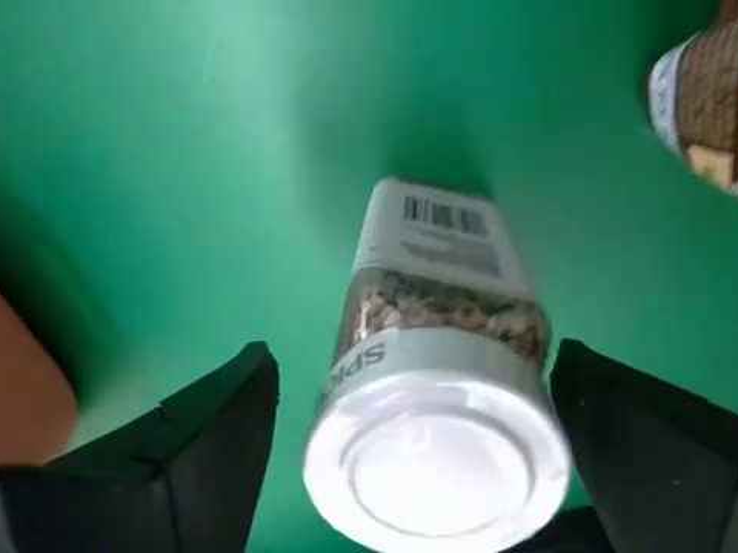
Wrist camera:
**Which one is farther, camera-wise: point 166,166 or point 425,280?**
Point 166,166 lies farther out.

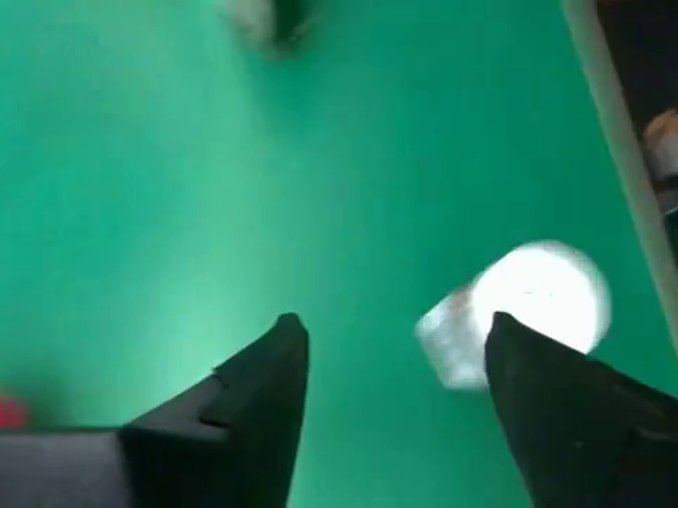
**Which one is farther, camera-wise: point 328,426 or point 239,146?**
Point 239,146 lies farther out.

